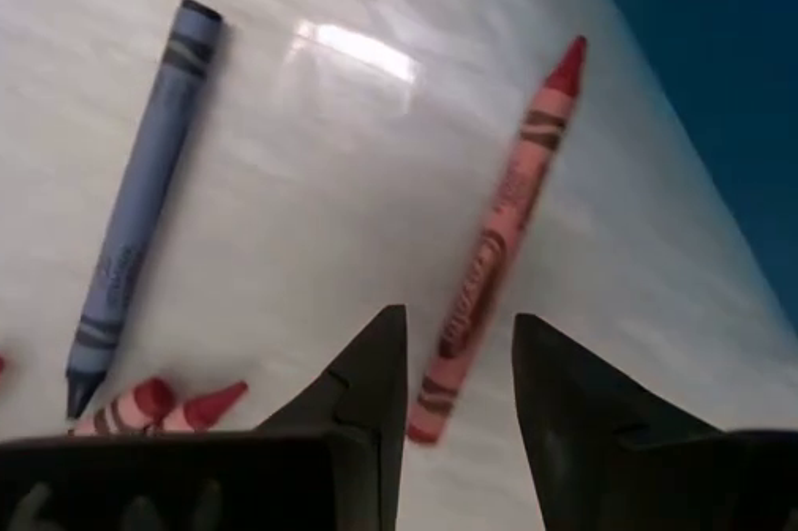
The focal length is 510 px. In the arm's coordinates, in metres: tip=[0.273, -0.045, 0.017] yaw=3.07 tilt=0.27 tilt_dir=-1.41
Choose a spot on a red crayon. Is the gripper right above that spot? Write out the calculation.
Red crayon: pixel (501, 271)
Where the gripper would land: (461, 334)
Gap right in the image ~ 0.008 m
Gap up in the image ~ 0.015 m
Image right, in the arm's axes = (cos(yaw), sin(yaw)) = (cos(3.07), sin(3.07)) = (-0.997, 0.072)
Image up, in the arm's axes = (-sin(yaw), cos(yaw)) = (-0.072, -0.997)
Move = gap right * image right + gap up * image up = 0.008 * (-0.997, 0.072) + 0.015 * (-0.072, -0.997) = (-0.009, -0.014) m
Target = tip + move = (0.273, -0.045) + (-0.009, -0.014) = (0.264, -0.059) m
Distance to move = sqrt((-0.009)**2 + (-0.014)**2) = 0.017 m
Lined up (within 0.02 m)? 0.017 < 0.02, so yes
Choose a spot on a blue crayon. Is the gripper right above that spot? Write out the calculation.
Blue crayon: pixel (141, 215)
Where the gripper would land: (461, 334)
Gap right in the image ~ -0.068 m
Gap up in the image ~ 0.026 m
Image right, in the arm's axes = (cos(yaw), sin(yaw)) = (cos(3.07), sin(3.07)) = (-0.997, 0.072)
Image up, in the arm's axes = (-sin(yaw), cos(yaw)) = (-0.072, -0.997)
Move = gap right * image right + gap up * image up = -0.068 * (-0.997, 0.072) + 0.026 * (-0.072, -0.997) = (0.066, -0.031) m
Target = tip + move = (0.273, -0.045) + (0.066, -0.031) = (0.339, -0.076) m
Distance to move = sqrt(0.066**2 + (-0.031)**2) = 0.073 m
Lined up (within 0.02 m)? 0.073 >= 0.02, so no
